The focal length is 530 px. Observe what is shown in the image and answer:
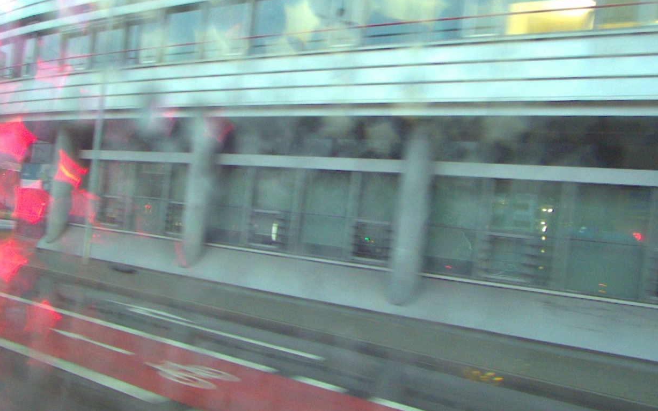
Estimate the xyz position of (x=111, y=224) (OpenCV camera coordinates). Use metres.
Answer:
(-8.25, 0.67, 19.28)

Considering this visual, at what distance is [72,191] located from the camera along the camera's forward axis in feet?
57.9

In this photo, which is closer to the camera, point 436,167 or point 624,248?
point 624,248

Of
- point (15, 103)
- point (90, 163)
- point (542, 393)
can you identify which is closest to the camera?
point (542, 393)

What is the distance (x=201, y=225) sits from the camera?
1430cm

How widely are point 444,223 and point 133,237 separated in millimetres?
9223

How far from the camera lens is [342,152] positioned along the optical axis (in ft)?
44.5

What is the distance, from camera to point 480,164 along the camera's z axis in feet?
39.7

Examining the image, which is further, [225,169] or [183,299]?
[225,169]

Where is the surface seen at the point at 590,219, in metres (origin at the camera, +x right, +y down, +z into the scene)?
(5.28, 0.32, 11.68)

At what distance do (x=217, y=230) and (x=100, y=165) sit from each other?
535 centimetres

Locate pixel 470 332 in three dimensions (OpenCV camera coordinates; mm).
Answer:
(2850, 2499, 11116)

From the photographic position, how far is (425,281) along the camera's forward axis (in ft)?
40.1

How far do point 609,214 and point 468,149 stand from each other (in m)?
3.05

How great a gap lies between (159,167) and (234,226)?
3563mm

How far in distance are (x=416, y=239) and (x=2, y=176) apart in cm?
1780

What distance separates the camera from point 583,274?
11437mm

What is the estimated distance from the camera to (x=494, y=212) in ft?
40.3

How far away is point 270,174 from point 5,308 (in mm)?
8135

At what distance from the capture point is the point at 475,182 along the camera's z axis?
12553mm

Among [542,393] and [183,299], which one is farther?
[183,299]

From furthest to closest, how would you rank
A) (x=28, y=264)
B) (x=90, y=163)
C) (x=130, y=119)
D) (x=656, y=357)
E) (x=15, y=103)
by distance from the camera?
(x=15, y=103) > (x=90, y=163) > (x=130, y=119) > (x=28, y=264) > (x=656, y=357)

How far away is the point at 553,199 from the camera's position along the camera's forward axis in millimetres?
11919
